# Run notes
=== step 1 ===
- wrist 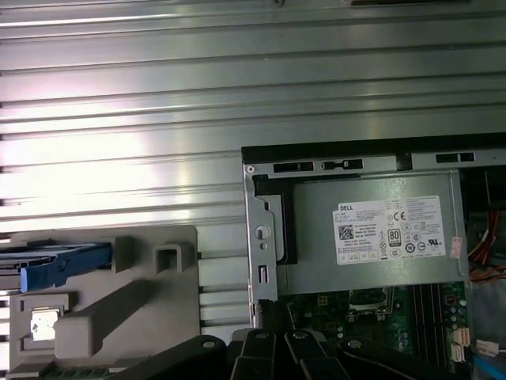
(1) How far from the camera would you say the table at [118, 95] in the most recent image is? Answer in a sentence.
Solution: Relative to the camera, the table at [118, 95] in the most recent image sits at a depth of 38.2 centimeters.
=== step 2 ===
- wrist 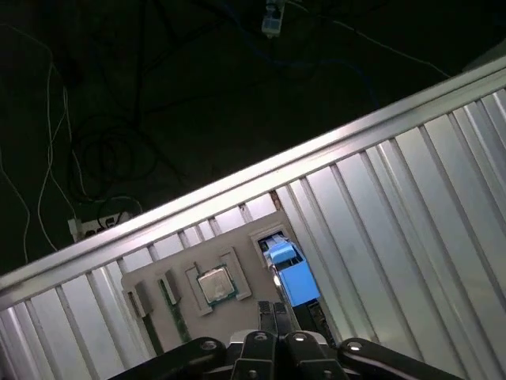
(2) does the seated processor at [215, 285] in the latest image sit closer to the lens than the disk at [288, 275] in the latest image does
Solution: No
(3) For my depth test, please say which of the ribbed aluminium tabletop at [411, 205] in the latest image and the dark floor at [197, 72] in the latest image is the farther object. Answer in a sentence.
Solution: Between the dark floor at [197, 72] in the latest image and the ribbed aluminium tabletop at [411, 205] in the latest image, the one that lies farther from the camera is the dark floor.
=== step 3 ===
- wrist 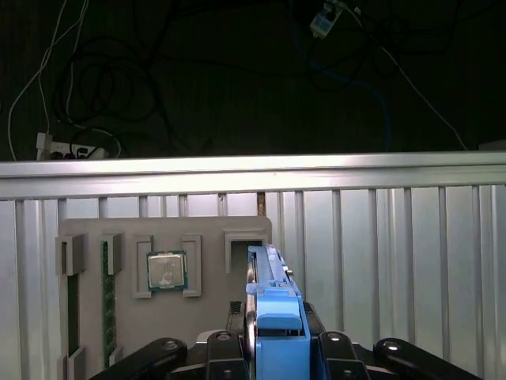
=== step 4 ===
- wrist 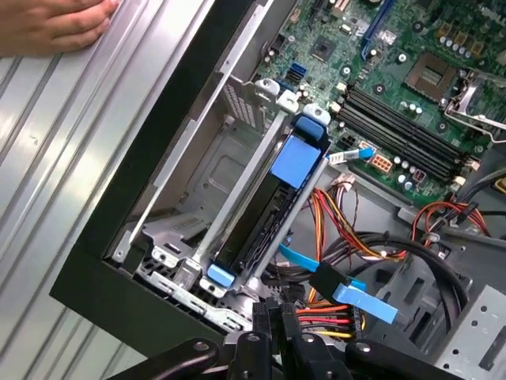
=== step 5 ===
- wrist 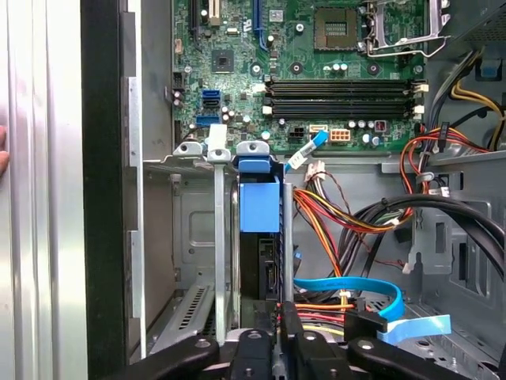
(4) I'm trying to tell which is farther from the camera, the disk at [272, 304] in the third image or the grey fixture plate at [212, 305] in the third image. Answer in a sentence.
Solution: Of the disk at [272, 304] in the third image and the grey fixture plate at [212, 305] in the third image, the one farther from the camera is the grey fixture plate.
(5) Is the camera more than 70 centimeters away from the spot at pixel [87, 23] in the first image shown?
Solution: No
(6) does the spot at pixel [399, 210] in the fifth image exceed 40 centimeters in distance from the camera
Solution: No
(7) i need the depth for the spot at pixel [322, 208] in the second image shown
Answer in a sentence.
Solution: From where the picture was taken, the spot at pixel [322, 208] in the second image shown is about 37.4 centimeters away.
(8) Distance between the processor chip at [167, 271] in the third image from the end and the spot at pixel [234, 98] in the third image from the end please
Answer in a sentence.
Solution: The segment joining the processor chip at [167, 271] in the third image from the end and the spot at pixel [234, 98] in the third image from the end has a length of 95.2 centimeters.
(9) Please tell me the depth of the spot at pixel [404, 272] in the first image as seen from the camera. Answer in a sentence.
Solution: The distance from the camera to the spot at pixel [404, 272] in the first image is 21.7 centimeters.
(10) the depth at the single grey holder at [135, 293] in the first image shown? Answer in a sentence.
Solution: The single grey holder at [135, 293] in the first image shown appears at a camera distance of 33.6 centimeters.
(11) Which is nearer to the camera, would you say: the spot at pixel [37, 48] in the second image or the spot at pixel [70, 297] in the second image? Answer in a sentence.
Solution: Checking the spot at pixel [37, 48] in the second image against the spot at pixel [70, 297] in the second image, the one with less depth is the spot at pixel [70, 297] in the second image.
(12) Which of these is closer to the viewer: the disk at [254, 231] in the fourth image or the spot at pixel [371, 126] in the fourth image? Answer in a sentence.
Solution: Of the two, the disk at [254, 231] in the fourth image and the spot at pixel [371, 126] in the fourth image, the one nearest the camera is the disk at [254, 231] in the fourth image.
